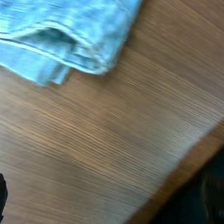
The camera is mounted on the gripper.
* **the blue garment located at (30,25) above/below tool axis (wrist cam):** Up 66 millimetres.
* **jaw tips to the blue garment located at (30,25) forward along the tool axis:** 71 millimetres.
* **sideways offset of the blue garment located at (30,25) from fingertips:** Left 48 millimetres.
